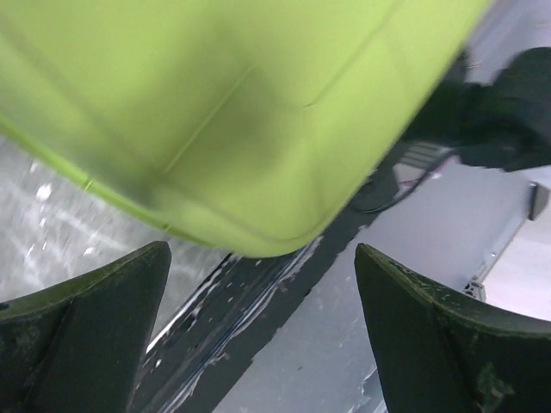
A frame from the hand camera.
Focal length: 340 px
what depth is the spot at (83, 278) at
approx. 9.4 cm
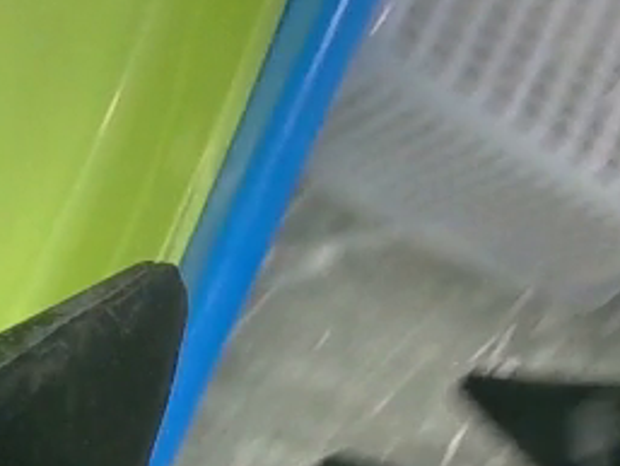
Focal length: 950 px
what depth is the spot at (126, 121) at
approx. 41.9 cm
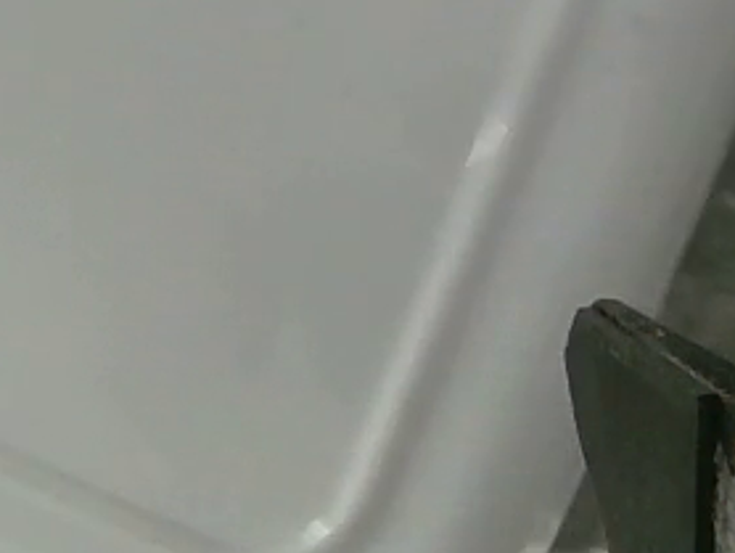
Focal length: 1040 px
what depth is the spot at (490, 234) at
approx. 20.8 cm
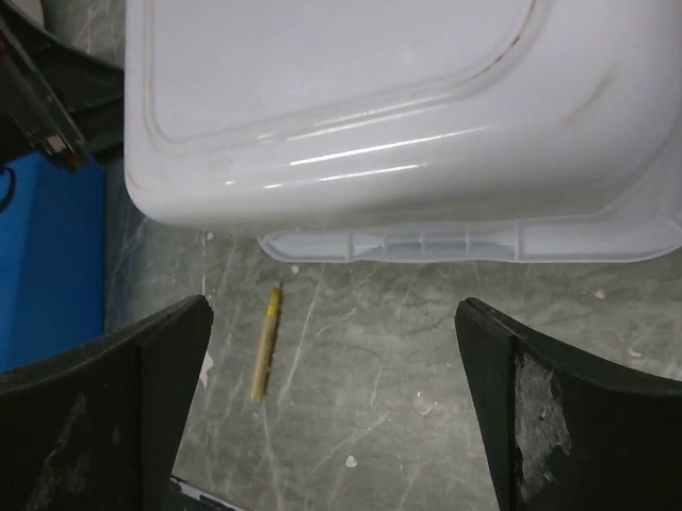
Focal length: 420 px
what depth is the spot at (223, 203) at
approx. 19.6 cm
